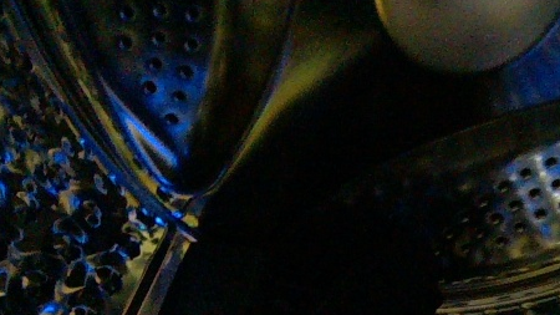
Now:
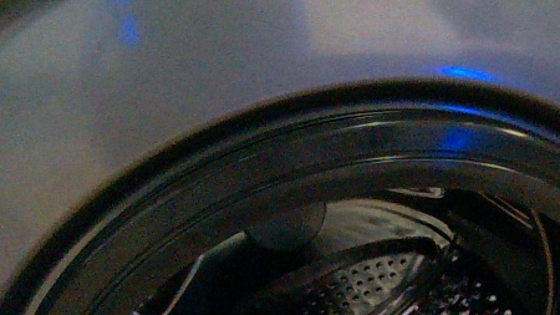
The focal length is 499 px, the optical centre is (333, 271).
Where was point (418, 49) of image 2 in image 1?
out of view
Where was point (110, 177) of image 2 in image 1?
out of view
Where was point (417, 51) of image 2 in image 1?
out of view
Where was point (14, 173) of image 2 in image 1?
out of view
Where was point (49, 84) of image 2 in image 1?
out of view
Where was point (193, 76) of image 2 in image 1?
out of view
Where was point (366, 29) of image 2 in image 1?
out of view
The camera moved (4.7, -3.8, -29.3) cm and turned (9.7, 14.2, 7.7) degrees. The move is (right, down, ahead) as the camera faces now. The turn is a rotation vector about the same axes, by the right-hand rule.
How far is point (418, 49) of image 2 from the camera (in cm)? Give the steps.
Same point in image 1: out of view, so can't triangulate
Estimated depth ≈ 18.0 cm
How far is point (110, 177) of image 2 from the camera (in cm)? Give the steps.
Same point in image 1: out of view, so can't triangulate
Estimated depth ≈ 17.8 cm
